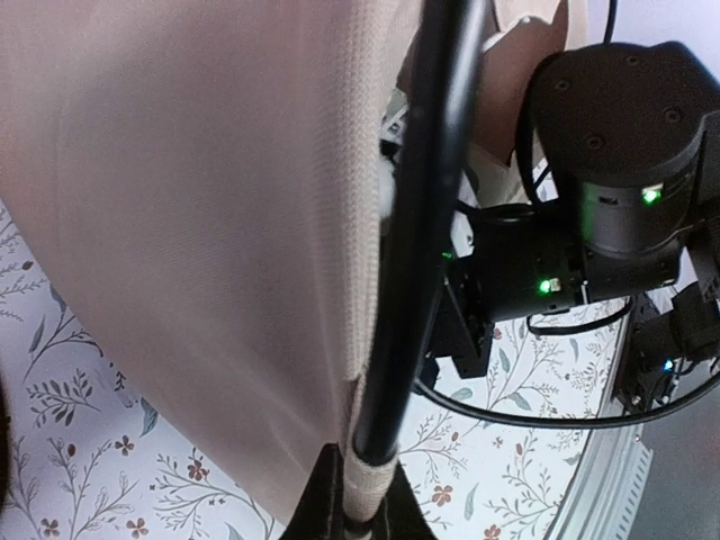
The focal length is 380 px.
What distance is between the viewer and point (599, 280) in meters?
0.147

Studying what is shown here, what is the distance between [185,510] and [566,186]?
0.261 meters

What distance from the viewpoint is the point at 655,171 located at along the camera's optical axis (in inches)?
3.04

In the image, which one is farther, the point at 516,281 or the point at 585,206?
the point at 516,281

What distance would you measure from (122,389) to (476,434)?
0.267 m

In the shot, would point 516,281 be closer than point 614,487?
Yes

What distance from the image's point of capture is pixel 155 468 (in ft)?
0.643

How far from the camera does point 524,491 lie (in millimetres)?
271

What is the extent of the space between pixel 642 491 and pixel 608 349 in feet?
0.606

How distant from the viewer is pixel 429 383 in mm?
194

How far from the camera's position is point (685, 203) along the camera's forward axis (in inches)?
3.40

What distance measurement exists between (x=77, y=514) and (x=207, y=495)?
0.091 meters

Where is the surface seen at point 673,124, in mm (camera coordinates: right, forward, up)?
(88, 76, 39)

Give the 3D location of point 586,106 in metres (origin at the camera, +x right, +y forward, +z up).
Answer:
(0.069, 0.094, 0.048)

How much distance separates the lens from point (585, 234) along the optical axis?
11.8 centimetres

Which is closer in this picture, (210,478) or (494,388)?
(210,478)

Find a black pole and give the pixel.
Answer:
[422,203]

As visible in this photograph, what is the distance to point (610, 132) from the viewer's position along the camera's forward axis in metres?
0.088
